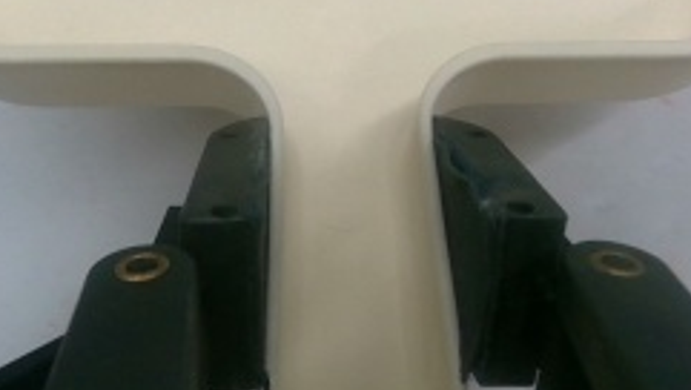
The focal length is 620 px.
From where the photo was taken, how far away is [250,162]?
8.0 centimetres

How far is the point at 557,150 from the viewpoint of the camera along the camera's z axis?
0.166 meters

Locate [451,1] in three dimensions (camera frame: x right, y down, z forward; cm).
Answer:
(2.0, -3.6, 11.8)

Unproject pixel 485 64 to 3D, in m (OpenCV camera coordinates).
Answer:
(0.021, -0.019, 0.094)

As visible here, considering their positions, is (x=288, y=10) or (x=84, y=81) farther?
(x=288, y=10)

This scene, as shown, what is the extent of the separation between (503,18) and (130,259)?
0.083 metres

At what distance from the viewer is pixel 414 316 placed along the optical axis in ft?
0.300

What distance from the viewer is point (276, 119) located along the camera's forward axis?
0.298 feet

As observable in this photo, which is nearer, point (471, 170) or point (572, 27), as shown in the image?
point (471, 170)

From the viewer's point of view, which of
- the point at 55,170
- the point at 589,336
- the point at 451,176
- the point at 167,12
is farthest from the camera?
the point at 55,170

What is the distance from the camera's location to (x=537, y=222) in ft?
0.229

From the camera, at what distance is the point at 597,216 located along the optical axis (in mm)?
159

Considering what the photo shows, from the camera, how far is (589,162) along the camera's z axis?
16.5cm

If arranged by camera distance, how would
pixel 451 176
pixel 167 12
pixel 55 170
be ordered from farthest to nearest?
pixel 55 170 → pixel 167 12 → pixel 451 176

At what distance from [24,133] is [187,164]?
53mm

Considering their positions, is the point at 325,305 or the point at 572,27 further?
the point at 572,27

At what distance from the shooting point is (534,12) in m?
0.117

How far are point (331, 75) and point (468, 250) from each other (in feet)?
0.152

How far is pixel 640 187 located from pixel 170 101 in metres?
0.119

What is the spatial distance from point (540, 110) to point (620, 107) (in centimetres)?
2.1

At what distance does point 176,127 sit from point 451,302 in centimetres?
12.0

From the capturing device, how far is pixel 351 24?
11.5 centimetres

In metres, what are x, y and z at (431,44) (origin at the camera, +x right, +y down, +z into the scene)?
(0.015, -0.027, 0.113)
